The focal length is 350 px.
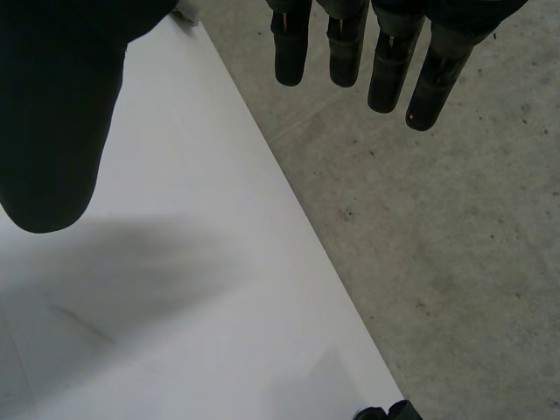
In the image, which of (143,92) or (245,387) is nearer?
(245,387)

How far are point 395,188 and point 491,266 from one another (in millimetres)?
198

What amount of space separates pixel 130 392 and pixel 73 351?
0.043 m

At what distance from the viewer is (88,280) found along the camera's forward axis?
0.219 meters

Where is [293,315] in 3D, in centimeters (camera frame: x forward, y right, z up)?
(41.8, 2.0, -13.1)

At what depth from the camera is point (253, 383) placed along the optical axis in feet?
0.970

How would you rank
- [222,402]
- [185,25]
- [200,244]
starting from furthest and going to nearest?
[185,25]
[200,244]
[222,402]

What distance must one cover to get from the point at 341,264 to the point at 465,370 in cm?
26.9

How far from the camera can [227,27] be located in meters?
0.755

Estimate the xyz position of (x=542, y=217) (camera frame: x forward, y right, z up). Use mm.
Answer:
(530, 413, -16)

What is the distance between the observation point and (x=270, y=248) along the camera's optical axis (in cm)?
46.2

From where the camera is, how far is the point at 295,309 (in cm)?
42.8

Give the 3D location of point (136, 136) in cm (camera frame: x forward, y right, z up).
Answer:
(33.9, -13.9, 6.9)

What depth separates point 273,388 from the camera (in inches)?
12.38

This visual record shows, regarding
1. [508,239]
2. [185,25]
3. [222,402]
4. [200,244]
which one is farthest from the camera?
[185,25]

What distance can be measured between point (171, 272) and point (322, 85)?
51.5 centimetres

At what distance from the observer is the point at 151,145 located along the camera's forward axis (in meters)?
0.352

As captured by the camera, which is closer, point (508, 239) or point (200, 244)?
point (200, 244)

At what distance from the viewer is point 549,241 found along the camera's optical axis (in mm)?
527

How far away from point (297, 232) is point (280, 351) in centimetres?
25.9

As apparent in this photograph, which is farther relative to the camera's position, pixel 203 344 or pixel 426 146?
pixel 426 146

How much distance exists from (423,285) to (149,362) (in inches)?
20.01

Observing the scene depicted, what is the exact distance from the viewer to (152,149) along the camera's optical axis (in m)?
0.351
